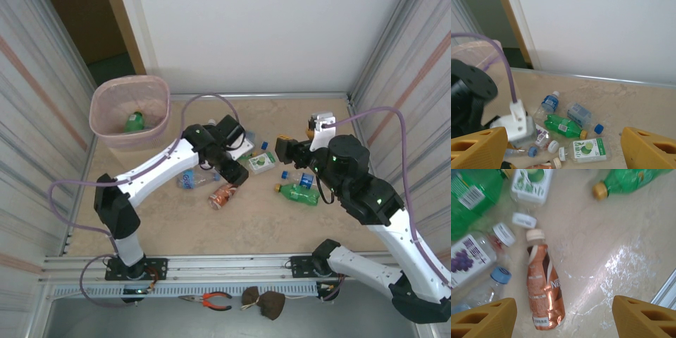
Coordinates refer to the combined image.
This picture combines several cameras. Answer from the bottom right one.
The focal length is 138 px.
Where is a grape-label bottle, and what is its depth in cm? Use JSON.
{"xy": [469, 259], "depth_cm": 21.4}
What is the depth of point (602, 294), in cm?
28.2
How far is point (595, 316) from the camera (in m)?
0.284
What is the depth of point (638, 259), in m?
0.286
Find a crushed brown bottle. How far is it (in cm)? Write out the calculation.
Pixel: (544, 288)
Endpoints: (534, 229), (550, 329)
Size in pixels = √((550 − 534)² + (329 − 229)²) = 101 px
True size ≈ 16.2 cm
Depth = focal length × true size ÷ size in pixels = 138 × 16.2 ÷ 101 = 22.1 cm
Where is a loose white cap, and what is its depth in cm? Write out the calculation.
Pixel: (524, 221)
Endpoints: (512, 217), (535, 224)
Size in pixels = √((535 − 512)² + (224 − 217)²) = 24 px
True size ≈ 3.9 cm
Depth = focal length × true size ÷ size in pixels = 138 × 3.9 ÷ 24 = 22.4 cm
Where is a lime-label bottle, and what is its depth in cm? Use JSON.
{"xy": [532, 183], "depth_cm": 21.6}
